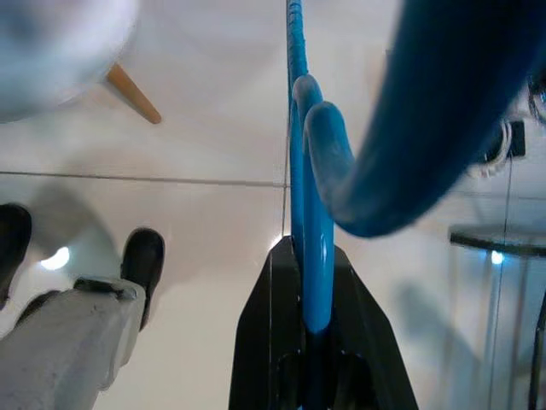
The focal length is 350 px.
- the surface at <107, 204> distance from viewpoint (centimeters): 61
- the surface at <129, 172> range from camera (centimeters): 62
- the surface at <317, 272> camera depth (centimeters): 7
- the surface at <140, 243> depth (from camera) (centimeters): 61
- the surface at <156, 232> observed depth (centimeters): 63
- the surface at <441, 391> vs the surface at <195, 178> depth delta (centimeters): 20
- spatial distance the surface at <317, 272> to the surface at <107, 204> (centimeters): 63
